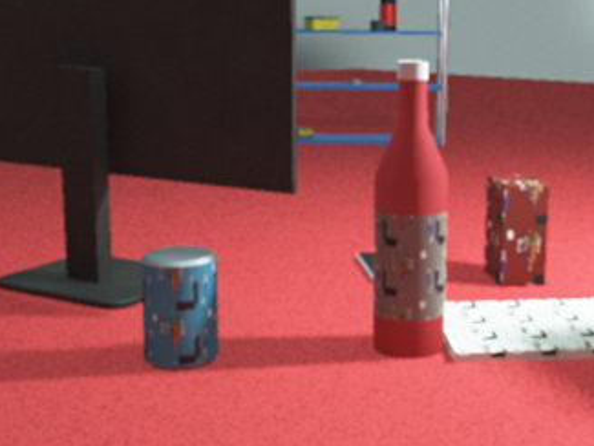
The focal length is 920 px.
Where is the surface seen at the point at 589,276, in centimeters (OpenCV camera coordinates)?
(40.2, 7.5, 123.6)

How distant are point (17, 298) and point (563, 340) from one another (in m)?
0.662

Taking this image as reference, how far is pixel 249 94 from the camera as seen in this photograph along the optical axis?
3.476 ft

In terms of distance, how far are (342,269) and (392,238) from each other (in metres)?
0.373

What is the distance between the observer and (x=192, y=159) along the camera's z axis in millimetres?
1122

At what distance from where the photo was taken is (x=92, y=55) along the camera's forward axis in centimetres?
118.0

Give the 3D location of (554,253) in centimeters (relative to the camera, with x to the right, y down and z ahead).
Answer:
(39.1, 4.7, 136.9)

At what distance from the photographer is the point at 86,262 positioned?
121.1 centimetres

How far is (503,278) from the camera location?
3.903ft

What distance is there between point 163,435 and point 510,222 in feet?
1.883

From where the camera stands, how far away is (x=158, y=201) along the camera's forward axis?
5.899 feet

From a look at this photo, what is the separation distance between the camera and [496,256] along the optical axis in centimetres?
121.0

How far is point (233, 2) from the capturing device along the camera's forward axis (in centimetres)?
104.9

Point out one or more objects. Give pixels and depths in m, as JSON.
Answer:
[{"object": "monitor", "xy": [114, 35], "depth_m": 1.154}, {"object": "book", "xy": [554, 331], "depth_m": 0.983}, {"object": "bottle", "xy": [410, 231], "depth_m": 0.917}, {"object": "box", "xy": [516, 231], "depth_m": 1.178}]
